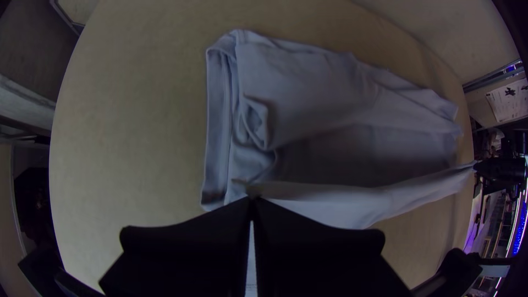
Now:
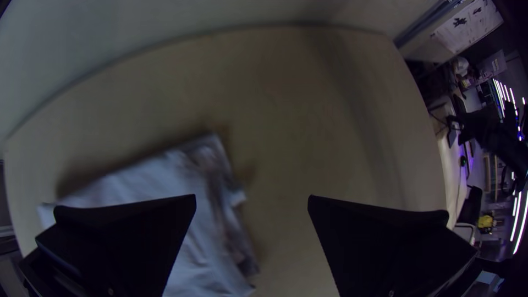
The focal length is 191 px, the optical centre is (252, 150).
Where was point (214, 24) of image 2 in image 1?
[378, 14]
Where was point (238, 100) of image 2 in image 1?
[397, 68]
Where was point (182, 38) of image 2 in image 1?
[358, 9]
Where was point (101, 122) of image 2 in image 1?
[302, 20]
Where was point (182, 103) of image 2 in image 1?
[368, 48]
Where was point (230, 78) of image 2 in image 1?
[391, 52]
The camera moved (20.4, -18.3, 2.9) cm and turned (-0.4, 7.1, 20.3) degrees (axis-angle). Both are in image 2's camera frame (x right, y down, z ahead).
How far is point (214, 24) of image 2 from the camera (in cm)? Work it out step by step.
Same point in image 1: (378, 14)
Lens distortion: too large to triangulate
Depth by eye ≈ 28.8 cm
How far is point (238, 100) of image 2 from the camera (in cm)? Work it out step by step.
Same point in image 1: (397, 68)
Lens distortion: too large to triangulate
Depth by eye ≈ 27.7 cm
